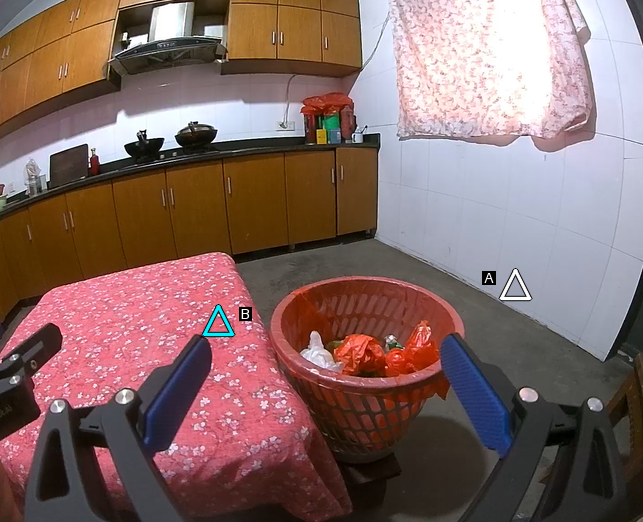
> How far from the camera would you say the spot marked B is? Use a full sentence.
The photo places the spot marked B at a depth of 0.393 m.
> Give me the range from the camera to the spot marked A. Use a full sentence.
From the viewpoint of this photo, the spot marked A is 1.168 m away.
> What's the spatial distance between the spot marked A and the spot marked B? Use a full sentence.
The actual distance between the spot marked A and the spot marked B is close to 1.382 m.
